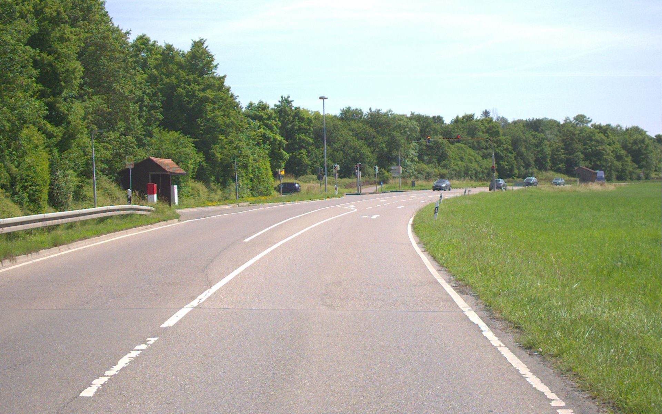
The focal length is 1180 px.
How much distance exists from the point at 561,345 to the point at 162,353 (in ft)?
11.8

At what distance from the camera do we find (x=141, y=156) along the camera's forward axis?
6588 centimetres

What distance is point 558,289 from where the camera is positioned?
15254mm

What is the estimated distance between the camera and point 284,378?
926 centimetres

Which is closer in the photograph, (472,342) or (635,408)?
(635,408)

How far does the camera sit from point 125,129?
6884 centimetres

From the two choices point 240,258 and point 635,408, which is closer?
point 635,408

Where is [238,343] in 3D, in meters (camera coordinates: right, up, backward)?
(-0.86, -1.33, -11.29)

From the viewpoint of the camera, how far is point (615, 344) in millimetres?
10214

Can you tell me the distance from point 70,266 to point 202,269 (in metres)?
2.76

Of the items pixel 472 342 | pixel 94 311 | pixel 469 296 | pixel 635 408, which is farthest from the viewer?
pixel 469 296

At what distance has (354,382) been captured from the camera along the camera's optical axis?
9070 mm

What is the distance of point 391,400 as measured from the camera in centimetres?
833

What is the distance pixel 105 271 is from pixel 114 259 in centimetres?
339

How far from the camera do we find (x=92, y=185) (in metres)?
61.0

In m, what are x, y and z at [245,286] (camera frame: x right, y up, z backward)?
(-1.24, -1.23, -17.49)

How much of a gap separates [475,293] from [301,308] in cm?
340

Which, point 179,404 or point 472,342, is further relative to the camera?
point 472,342

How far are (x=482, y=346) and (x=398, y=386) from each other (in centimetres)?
250

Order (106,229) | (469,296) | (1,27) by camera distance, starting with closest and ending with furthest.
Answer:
(469,296) < (106,229) < (1,27)

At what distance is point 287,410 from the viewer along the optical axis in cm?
793

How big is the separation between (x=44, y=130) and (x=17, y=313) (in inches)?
1418

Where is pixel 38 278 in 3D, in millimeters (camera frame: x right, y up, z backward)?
(-4699, -1216, -19092)
